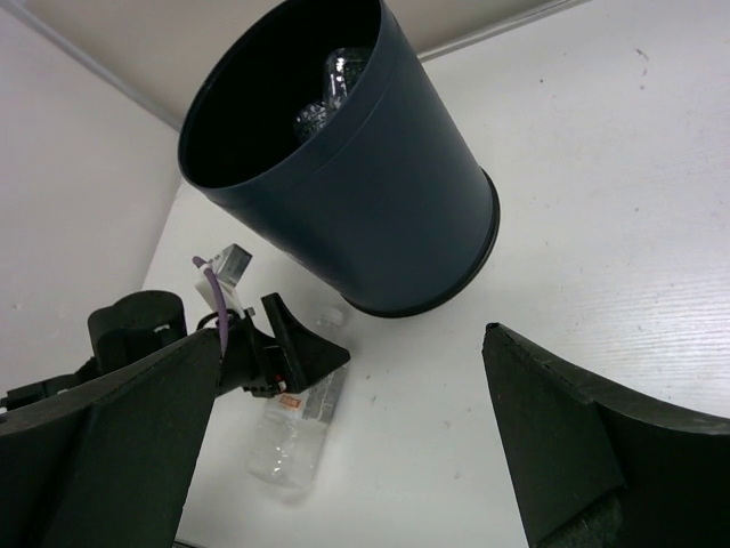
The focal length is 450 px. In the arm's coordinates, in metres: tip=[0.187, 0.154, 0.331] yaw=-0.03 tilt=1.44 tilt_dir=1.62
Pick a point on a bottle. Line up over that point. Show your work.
Bottle: pixel (294, 421)
Spot straight below the gripper: (553, 465)
Offset right in the picture: about -0.275 m
Offset up in the picture: about 0.069 m
Picture right, in the arm's axes = (cos(yaw), sin(yaw)) = (cos(-0.03), sin(-0.03)) = (1.000, -0.030)
Picture up, in the arm's axes = (-sin(yaw), cos(yaw)) = (0.030, 1.000)
Move = offset right * picture right + offset up * picture up = -0.275 * (1.000, -0.030) + 0.069 * (0.030, 1.000) = (-0.273, 0.077) m
New position = tip + move = (0.187, 0.154) + (-0.273, 0.077) = (-0.086, 0.231) m
Length of the move = sqrt((-0.273)^2 + 0.077^2) = 0.284 m
Already lined up (within 0.02 m)? 0.284 >= 0.02, so no
